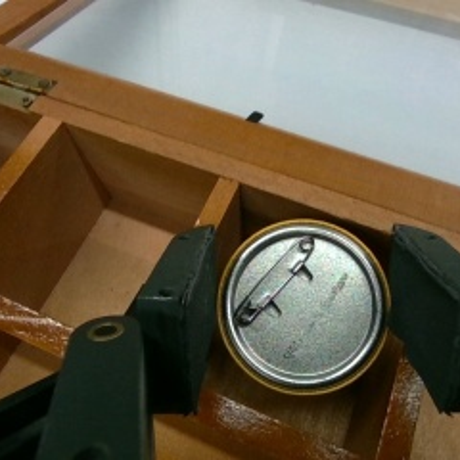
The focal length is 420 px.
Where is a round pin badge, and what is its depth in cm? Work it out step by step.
Pixel: (303, 305)
Endpoints: (303, 219), (303, 393)
Size in pixels = 393 - 219 = 174 px
Actual size ~ 3.7 cm
Depth = focal length * actual size / size in pixels = 420 * 3.7 / 174 = 8.9 cm
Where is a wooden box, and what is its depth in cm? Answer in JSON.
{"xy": [152, 125], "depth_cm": 13.6}
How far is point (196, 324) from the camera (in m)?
0.076
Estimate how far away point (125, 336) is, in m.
0.066
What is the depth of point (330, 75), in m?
0.208
